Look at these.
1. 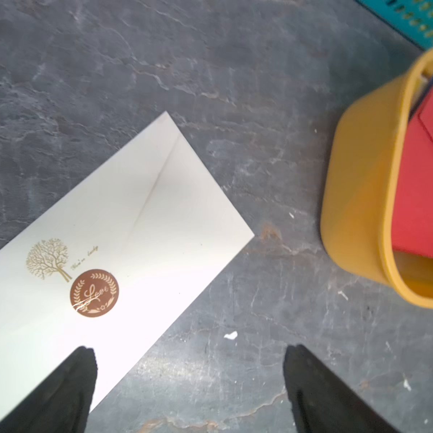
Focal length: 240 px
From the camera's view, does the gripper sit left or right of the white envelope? Right.
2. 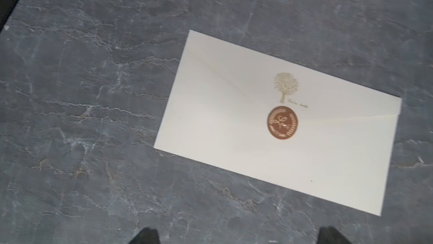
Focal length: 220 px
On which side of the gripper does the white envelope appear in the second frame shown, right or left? Right.
